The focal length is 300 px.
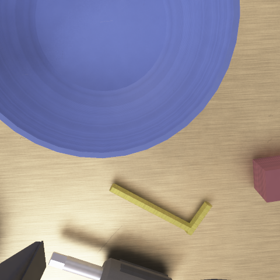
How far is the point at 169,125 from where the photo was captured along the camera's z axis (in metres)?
0.156

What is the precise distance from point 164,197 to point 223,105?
0.239 ft

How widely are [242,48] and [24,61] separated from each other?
0.126m

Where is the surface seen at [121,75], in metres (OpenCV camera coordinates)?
(-0.011, -0.038, 0.176)

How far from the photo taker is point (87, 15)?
167 millimetres

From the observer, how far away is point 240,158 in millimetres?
195

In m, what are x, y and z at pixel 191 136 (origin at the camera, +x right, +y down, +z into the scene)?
(0.033, -0.002, 0.191)

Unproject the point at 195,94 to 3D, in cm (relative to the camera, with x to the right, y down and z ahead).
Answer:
(2.9, -2.4, 15.5)

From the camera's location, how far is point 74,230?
209mm

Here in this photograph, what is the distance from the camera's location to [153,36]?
170 millimetres

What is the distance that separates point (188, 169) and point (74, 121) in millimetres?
80

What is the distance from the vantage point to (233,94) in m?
0.183

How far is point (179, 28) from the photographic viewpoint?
0.541ft

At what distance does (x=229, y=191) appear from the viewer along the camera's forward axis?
0.661ft

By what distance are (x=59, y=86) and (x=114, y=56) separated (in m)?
0.036

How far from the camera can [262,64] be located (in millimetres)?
178

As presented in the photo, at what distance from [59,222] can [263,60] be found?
0.558 feet
